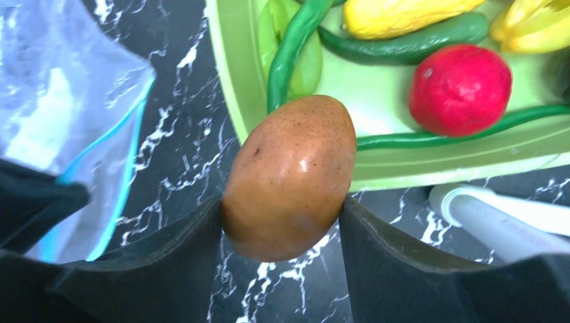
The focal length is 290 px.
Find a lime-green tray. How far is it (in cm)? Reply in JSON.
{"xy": [531, 147], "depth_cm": 22.7}
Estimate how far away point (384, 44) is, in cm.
26.4
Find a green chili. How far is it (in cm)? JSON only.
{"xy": [309, 16], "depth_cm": 23.8}
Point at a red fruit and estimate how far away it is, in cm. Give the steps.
Location: (462, 82)
Endpoints: (447, 135), (473, 45)
Size in the image = √((473 − 447)² + (135 − 45)²) = 94 px
Actual size ≈ 7.1 cm
Distance = focal length × actual size ÷ size in the image = 290 × 7.1 ÷ 94 = 21.9 cm
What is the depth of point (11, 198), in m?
0.157
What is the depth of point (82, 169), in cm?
36.4
